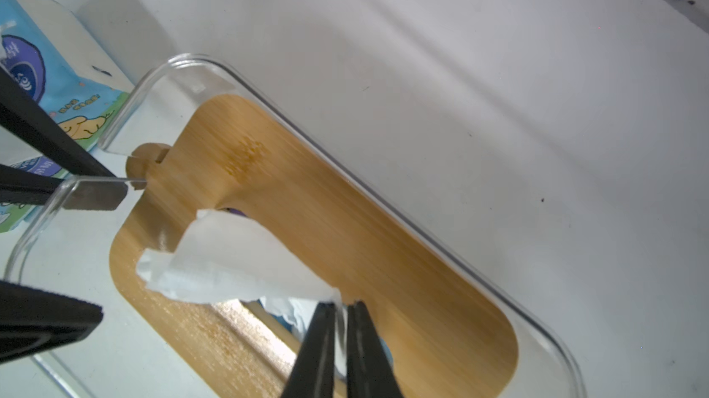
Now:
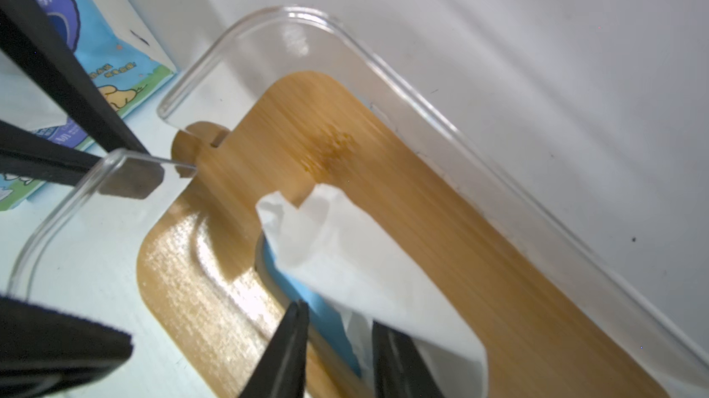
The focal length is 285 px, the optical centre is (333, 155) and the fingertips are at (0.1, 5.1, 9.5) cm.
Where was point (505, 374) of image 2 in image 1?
[383, 309]
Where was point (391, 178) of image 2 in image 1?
[294, 174]
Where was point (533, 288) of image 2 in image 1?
[408, 247]
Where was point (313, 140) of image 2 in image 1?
[233, 149]
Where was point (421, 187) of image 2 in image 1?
[318, 179]
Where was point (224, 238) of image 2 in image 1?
[171, 234]
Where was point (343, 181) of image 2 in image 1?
[257, 180]
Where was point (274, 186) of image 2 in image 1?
[205, 189]
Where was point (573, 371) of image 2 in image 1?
[440, 307]
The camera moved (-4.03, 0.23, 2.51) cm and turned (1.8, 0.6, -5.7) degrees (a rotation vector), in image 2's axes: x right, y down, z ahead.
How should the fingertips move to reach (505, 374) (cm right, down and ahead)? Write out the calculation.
Same point in image 1: (383, 309)
Lens distortion: small
Corrected for the turn = (383, 309) rotated by (-1.8, -0.6, 5.7) degrees = (365, 325)
Parallax in x = 365 − 505 = -140 px
Pixels from centre = 365 − 333 = 32 px
Depth = (focal length × move right − pixels from centre × move ahead) ÷ parallax = (285 × (-4.03) − 32 × 2.51) ÷ (-140) = (-1148.55 − 80.32) ÷ (-140) = -1228.87 ÷ (-140) = 8.8 cm
Right of the camera ≈ 5.3 cm
Down from the camera ≈ 6.4 cm
Offset = (right, down, depth) − fingertips = (5.3, 6.4, 8.8) − (0.1, 5.1, 9.5) = (5.2, 1.3, -0.7) cm
Between the fingers? no
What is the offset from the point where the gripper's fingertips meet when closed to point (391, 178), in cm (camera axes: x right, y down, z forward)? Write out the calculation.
Same point in image 1: (294, 174)
Lens distortion: small
Corrected for the turn = (294, 174) rotated by (-1.8, -0.6, 5.7) degrees = (289, 179)
Parallax in x = 289 − 391 = -102 px
Pixels from centre = 289 − 333 = -44 px
Depth = (focal length × move right − pixels from centre × move ahead) ÷ parallax = (285 × (-4.03) − (-44) × 2.51) ÷ (-102) = (-1148.55 − (-110.44)) ÷ (-102) = -1038.11 ÷ (-102) = 10.2 cm
Right of the camera = (x − centre x) × depth ÷ focal length = (391 − 333) × 10.2 ÷ 285 = 2.1 cm
Down from the camera = (y − centre y) × depth ÷ focal length = (178 − 155) × 10.2 ÷ 285 = 0.8 cm
Offset = (right, down, depth) − fingertips = (2.1, 0.8, 10.2) − (0.1, 5.1, 9.5) = (2.0, -4.3, 0.7) cm
Between the fingers? no
